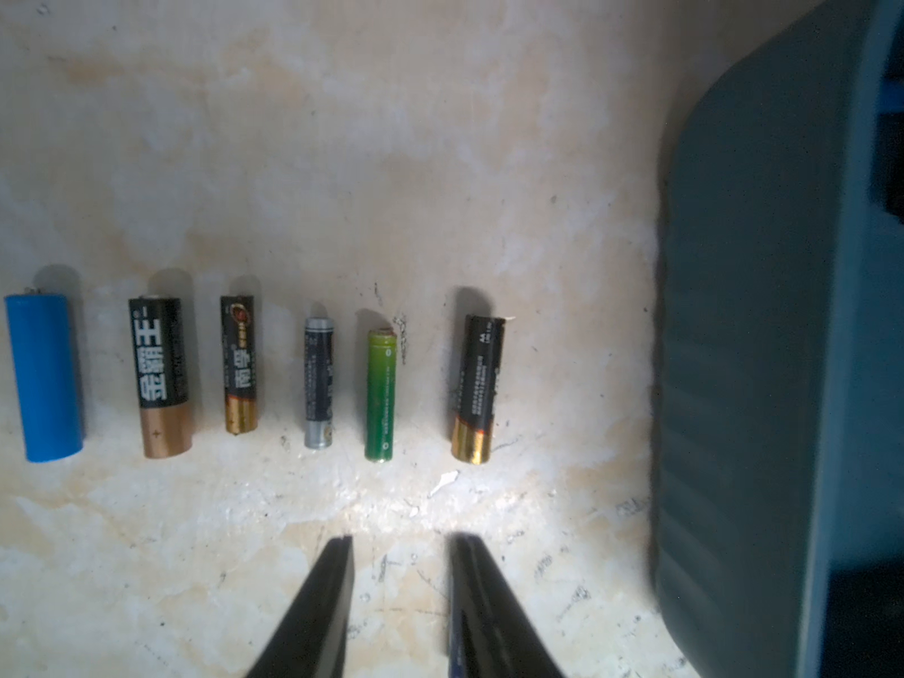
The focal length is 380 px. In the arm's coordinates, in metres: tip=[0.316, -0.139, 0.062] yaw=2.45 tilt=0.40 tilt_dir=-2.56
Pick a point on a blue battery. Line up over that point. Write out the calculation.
Blue battery: pixel (43, 379)
Spot straight below the gripper: (399, 470)
Error right in the picture ~ -0.109 m
Error up in the picture ~ 0.038 m
Picture right, in the arm's axes = (cos(yaw), sin(yaw)) = (cos(2.45), sin(2.45)) = (-0.770, 0.638)
Picture up, in the arm's axes = (-sin(yaw), cos(yaw)) = (-0.638, -0.770)
Move = error right * picture right + error up * picture up = -0.109 * (-0.770, 0.638) + 0.038 * (-0.638, -0.770) = (0.060, -0.099) m
Goal = tip + move = (0.316, -0.139) + (0.060, -0.099) = (0.376, -0.238) m
Distance to move = sqrt(0.060**2 + (-0.099)**2) = 0.116 m
Lined up before the move (within 0.02 m)? 0.116 >= 0.02, so no
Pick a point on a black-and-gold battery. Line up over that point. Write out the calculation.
Black-and-gold battery: pixel (477, 390)
Spot straight below the gripper: (399, 470)
Error right in the picture ~ 0.026 m
Error up in the picture ~ 0.031 m
Picture right, in the arm's axes = (cos(yaw), sin(yaw)) = (cos(2.45), sin(2.45)) = (-0.770, 0.638)
Picture up, in the arm's axes = (-sin(yaw), cos(yaw)) = (-0.638, -0.770)
Move = error right * picture right + error up * picture up = 0.026 * (-0.770, 0.638) + 0.031 * (-0.638, -0.770) = (-0.040, -0.007) m
Goal = tip + move = (0.316, -0.139) + (-0.040, -0.007) = (0.276, -0.146) m
Distance to move = sqrt((-0.040)**2 + (-0.007)**2) = 0.041 m
Lined up before the move (within 0.02 m)? 0.041 >= 0.02, so no
